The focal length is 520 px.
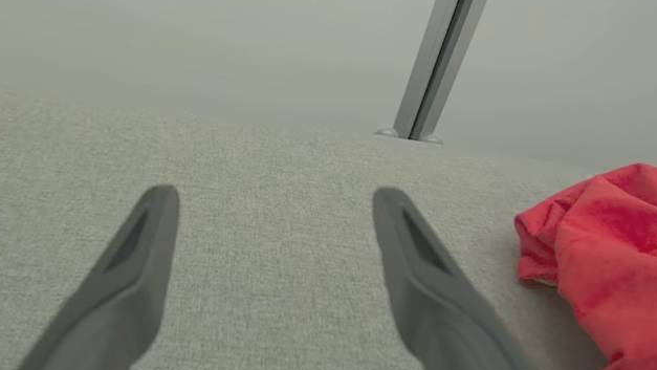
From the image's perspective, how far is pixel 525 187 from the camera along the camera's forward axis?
1.325 ft

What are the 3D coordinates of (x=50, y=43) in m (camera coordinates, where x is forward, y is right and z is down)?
(0.639, -0.363, -0.185)

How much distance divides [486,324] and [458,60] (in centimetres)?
69.1

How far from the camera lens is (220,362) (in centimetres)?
20.8

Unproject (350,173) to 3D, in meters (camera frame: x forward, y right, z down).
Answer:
(0.358, 0.015, -0.008)

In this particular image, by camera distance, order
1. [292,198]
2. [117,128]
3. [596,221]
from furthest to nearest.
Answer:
[117,128]
[292,198]
[596,221]

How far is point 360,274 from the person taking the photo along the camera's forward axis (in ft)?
0.885

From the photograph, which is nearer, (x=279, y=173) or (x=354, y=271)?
(x=354, y=271)

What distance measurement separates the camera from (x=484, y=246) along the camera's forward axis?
1.040 ft

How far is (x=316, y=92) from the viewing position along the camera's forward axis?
71.7 centimetres

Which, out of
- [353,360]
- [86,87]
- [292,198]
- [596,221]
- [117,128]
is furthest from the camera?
[86,87]

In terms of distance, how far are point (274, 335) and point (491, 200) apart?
20.9cm

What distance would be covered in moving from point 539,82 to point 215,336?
2.203 feet

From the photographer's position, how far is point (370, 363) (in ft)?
0.737

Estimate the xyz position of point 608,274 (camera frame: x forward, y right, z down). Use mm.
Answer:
(223, 117, 37)

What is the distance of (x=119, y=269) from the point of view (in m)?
0.078

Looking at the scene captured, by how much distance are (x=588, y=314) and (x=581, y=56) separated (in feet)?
2.022

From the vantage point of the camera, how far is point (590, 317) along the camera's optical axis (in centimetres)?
21.8

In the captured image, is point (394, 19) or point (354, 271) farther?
point (394, 19)

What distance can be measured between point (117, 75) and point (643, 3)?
2.344 ft

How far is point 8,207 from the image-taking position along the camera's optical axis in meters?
0.255

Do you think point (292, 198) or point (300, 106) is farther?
point (300, 106)

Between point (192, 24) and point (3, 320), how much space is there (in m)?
0.520
